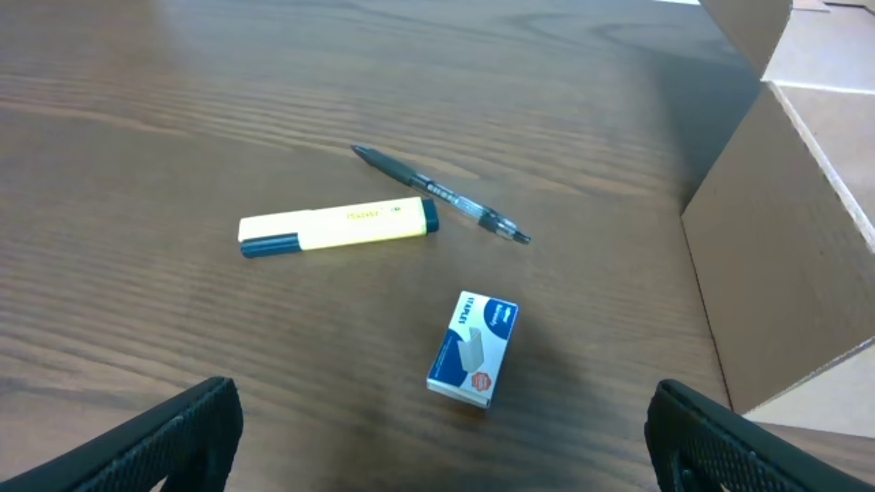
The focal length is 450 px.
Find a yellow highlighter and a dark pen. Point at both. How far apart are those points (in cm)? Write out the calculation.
Yellow highlighter: pixel (337, 224), depth ≈ 26.2 cm
Dark pen: pixel (440, 194), depth ≈ 29.3 cm
Offset in the image plane ≈ 6.5 cm
Depth offset = 29.3 - 26.2 = 3.1 cm
Straight-line distance = sqrt(offset in the image plane^2 + depth offset^2) = sqrt(6.5^2 + 3.1^2) = 7.2 cm
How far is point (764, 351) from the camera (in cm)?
19.5
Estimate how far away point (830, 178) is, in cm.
17.1
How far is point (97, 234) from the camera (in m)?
0.271
